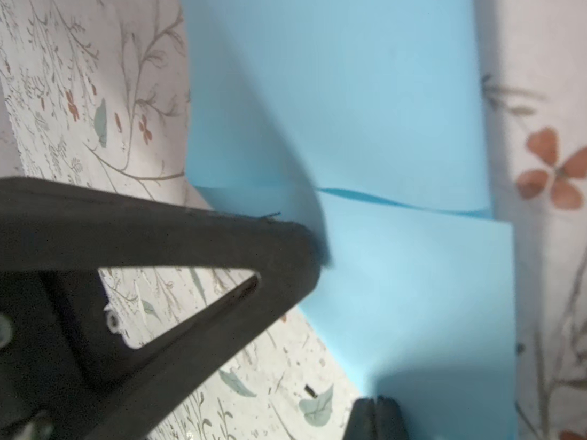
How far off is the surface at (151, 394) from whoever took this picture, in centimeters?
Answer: 9.0 centimeters
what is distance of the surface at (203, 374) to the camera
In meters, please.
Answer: 0.093 meters
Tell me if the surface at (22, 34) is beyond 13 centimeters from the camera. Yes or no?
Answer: yes
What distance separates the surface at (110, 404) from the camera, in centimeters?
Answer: 9.2 centimeters
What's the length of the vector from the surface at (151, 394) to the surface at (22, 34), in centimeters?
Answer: 31.3 centimeters
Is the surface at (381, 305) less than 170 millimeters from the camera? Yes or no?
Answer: yes
